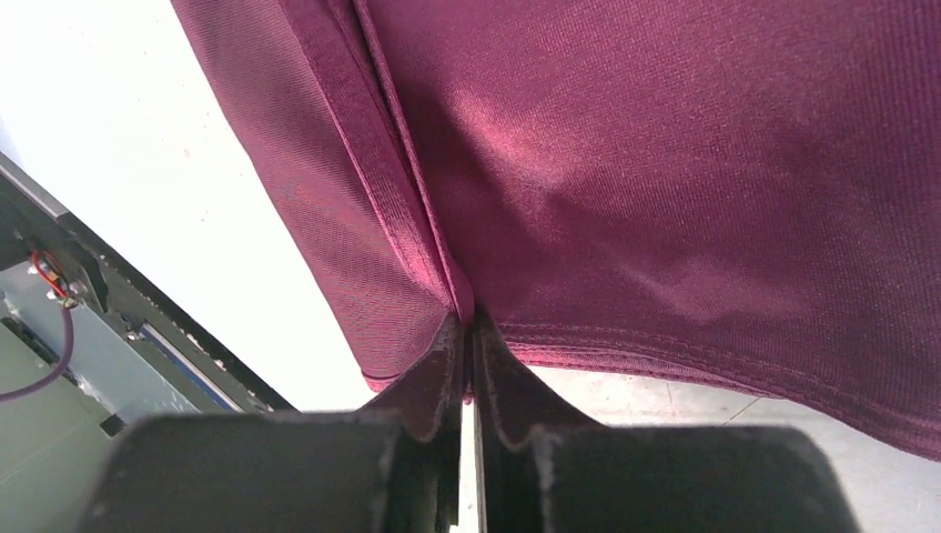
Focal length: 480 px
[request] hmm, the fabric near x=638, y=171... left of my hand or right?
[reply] right
